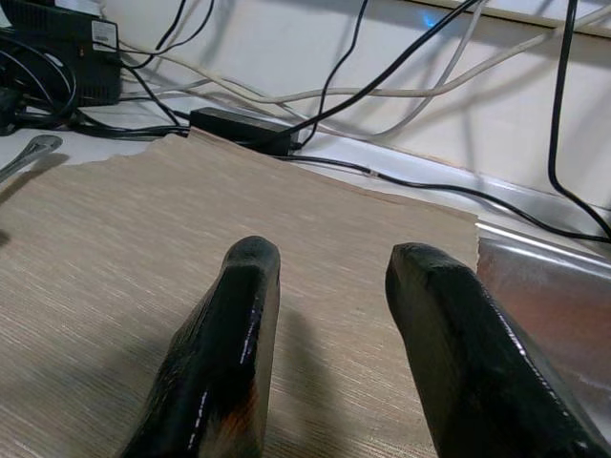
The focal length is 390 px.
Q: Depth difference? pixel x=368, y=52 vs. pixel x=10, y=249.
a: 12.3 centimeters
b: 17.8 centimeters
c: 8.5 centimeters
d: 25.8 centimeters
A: d
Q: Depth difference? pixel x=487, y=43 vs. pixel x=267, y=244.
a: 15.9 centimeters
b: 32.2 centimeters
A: b
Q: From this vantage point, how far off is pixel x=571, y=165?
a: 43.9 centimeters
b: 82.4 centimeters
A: a
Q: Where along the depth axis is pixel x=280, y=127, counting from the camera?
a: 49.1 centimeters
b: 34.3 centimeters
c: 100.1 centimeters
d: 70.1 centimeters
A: a
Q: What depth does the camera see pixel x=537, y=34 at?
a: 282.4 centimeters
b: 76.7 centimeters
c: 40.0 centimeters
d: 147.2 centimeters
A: c
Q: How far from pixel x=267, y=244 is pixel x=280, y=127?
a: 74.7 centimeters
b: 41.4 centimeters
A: b
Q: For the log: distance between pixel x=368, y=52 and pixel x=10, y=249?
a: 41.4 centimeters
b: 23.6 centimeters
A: a
